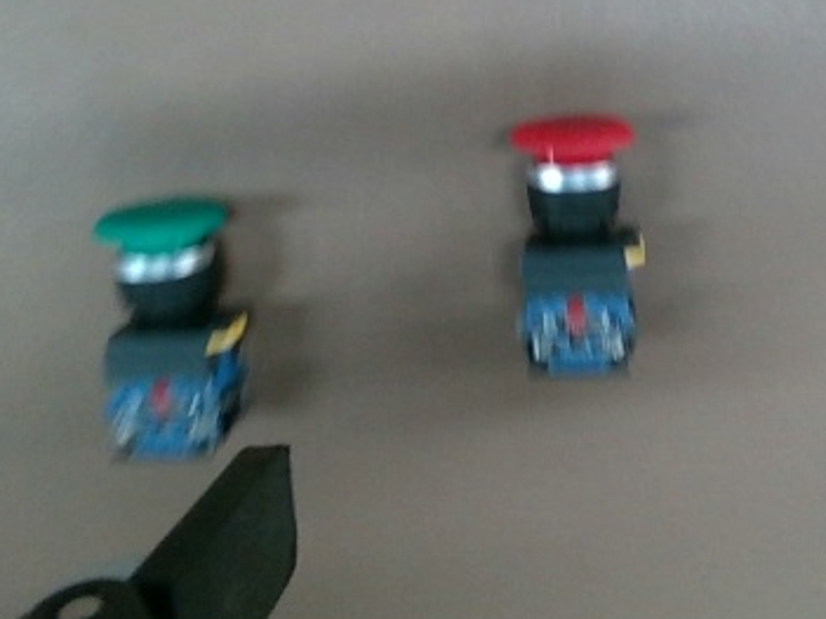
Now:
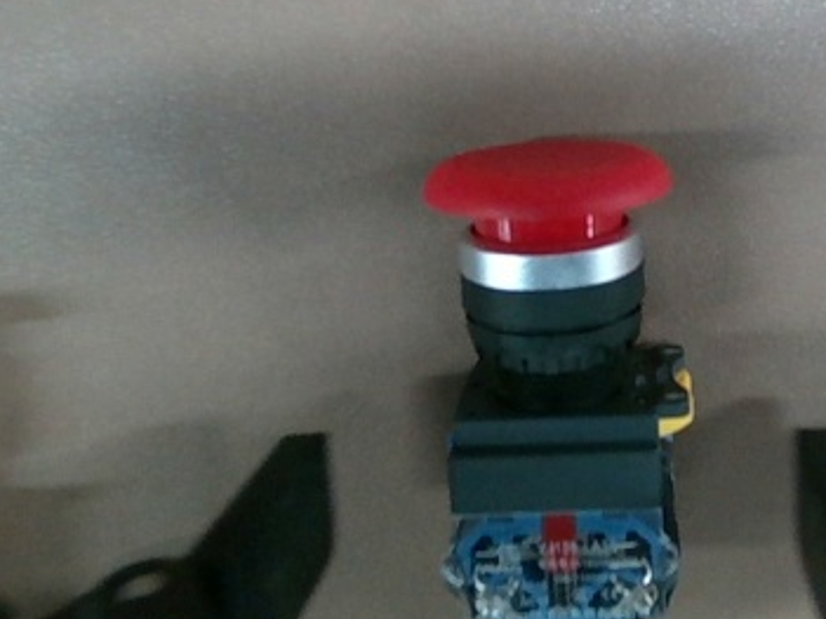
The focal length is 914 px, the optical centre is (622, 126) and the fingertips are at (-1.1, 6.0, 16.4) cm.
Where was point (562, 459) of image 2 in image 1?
[577, 273]
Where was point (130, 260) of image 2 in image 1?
[342, 176]
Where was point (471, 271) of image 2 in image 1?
[531, 182]
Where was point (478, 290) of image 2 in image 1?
[535, 192]
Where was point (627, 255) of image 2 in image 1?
[612, 176]
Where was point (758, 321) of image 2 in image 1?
[682, 211]
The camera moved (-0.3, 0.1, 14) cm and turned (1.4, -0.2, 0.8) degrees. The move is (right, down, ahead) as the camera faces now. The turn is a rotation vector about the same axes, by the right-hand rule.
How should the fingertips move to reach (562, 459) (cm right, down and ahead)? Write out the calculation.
Same point in image 1: (577, 273)
Lens distortion: small
Corrected for the turn = (577, 273) rotated by (-1.4, 0.2, -0.8) degrees = (582, 297)
Shift in y = 297 − 459 = -162 px
Pixels from centre = 297 − 126 = 171 px
Depth = (focal length × move down − pixels from centre × move ahead) ÷ shift = (914 × 0.1 − 171 × 14) ÷ (-162) = (91.4 − 2394) ÷ (-162) = -2302.6 ÷ (-162) = 14.2 cm
Right of the camera = (x − centre x) × depth ÷ focal length = (562 − 622) × 14.2 ÷ 914 = -0.9 cm
Down from the camera = (y − centre y) × depth ÷ focal length = (459 − 126) × 14.2 ÷ 914 = 5.2 cm
Offset = (right, down, depth) − fingertips = (-0.9, 5.2, 14.2) − (-1.1, 6.0, 16.4) = (0.2, -0.8, -2.2) cm
Would the fingertips close on that exact spot? maybe
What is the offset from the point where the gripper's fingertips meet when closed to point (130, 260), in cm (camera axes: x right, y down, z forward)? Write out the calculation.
Same point in image 1: (342, 176)
Lens distortion: small
Corrected for the turn = (342, 176) rotated by (-1.4, 0.2, -0.8) degrees = (346, 202)
Shift in x = 346 − 130 = 216 px
Pixels from centre = 346 − 622 = -276 px
Depth = (focal length × move right − pixels from centre × move ahead) ÷ shift = (914 × (-0.3) − (-276) × 14) ÷ 216 = (-274.2 − (-3864)) ÷ 216 = 3589.8 ÷ 216 = 16.6 cm
Right of the camera = (x − centre x) × depth ÷ focal length = (130 − 622) × 16.6 ÷ 914 = -8.9 cm
Down from the camera = (y − centre y) × depth ÷ focal length = (260 − 126) × 16.6 ÷ 914 = 2.4 cm
Offset = (right, down, depth) − fingertips = (-8.9, 2.4, 16.6) − (-1.1, 6.0, 16.4) = (-7.8, -3.6, 0.2) cm
Would the fingertips close on that exact spot? no
